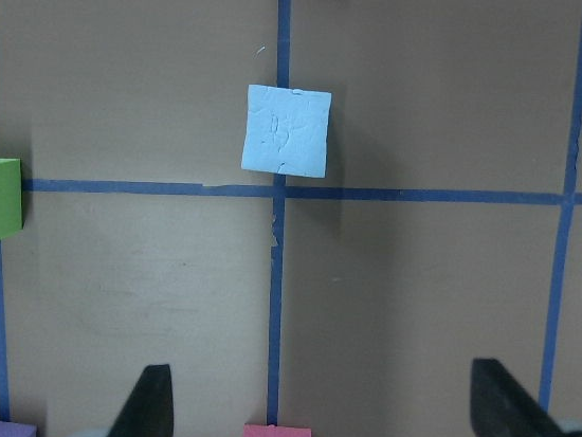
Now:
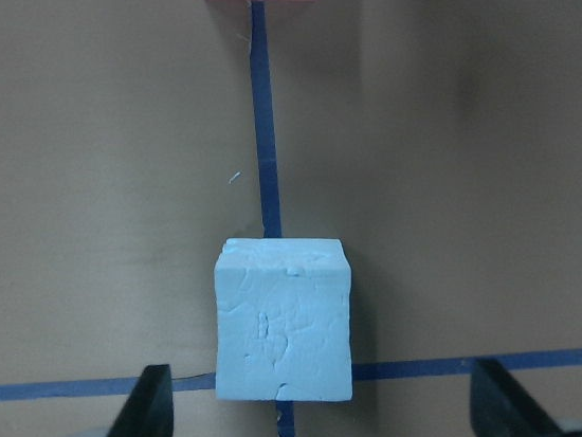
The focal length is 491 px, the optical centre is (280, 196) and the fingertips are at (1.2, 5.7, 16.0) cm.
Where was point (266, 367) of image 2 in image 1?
[274, 151]
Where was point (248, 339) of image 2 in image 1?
[264, 131]
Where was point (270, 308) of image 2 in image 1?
[280, 113]
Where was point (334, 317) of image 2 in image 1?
[319, 123]
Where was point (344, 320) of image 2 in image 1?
[324, 125]
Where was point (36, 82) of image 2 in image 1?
out of view
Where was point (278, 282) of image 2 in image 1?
[287, 97]
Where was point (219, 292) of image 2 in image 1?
[250, 99]
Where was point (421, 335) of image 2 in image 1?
[375, 171]
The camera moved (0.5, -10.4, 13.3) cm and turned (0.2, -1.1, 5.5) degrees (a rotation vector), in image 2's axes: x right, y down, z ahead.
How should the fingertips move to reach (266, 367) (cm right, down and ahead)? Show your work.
Same point in image 1: (274, 151)
Lens distortion: small
With the camera's turn undone = (274, 151) rotated by (-0.2, 1.1, -5.5) degrees = (279, 153)
Disparity in y = 153 − 367 = -214 px
Pixels from centre = 153 − 196 = -43 px
Depth = (focal length × move down − pixels from centre × move ahead) ÷ disparity = (491 × (-10.4) − (-43) × 13.3) ÷ (-214) = (-5106.4 − (-571.9)) ÷ (-214) = -4534.5 ÷ (-214) = 21.2 cm
Right of the camera = (x − centre x) × depth ÷ focal length = (266 − 280) × 21.2 ÷ 491 = -0.6 cm
Down from the camera = (y − centre y) × depth ÷ focal length = (367 − 196) × 21.2 ÷ 491 = 7.4 cm
Offset = (right, down, depth) − fingertips = (-0.6, 7.4, 21.2) − (1.2, 5.7, 16.0) = (-1.8, 1.7, 5.2) cm
Would the fingertips close on that exact spot? no
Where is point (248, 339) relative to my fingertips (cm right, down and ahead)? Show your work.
Same point in image 1: (264, 131)
Lens distortion: small
With the camera's turn undone = (264, 131) rotated by (-0.2, 1.1, -5.5) degrees = (267, 134)
Disparity in y = 134 − 339 = -205 px
Pixels from centre = 134 − 196 = -62 px
Depth = (focal length × move down − pixels from centre × move ahead) ÷ disparity = (491 × (-10.4) − (-62) × 13.3) ÷ (-205) = (-5106.4 − (-824.6)) ÷ (-205) = -4281.8 ÷ (-205) = 20.9 cm
Right of the camera = (x − centre x) × depth ÷ focal length = (248 − 280) × 20.9 ÷ 491 = -1.4 cm
Down from the camera = (y − centre y) × depth ÷ focal length = (339 − 196) × 20.9 ÷ 491 = 6.1 cm
Offset = (right, down, depth) − fingertips = (-1.4, 6.1, 20.9) − (1.2, 5.7, 16.0) = (-2.6, 0.4, 4.9) cm
Would the fingertips close on that exact spot? no
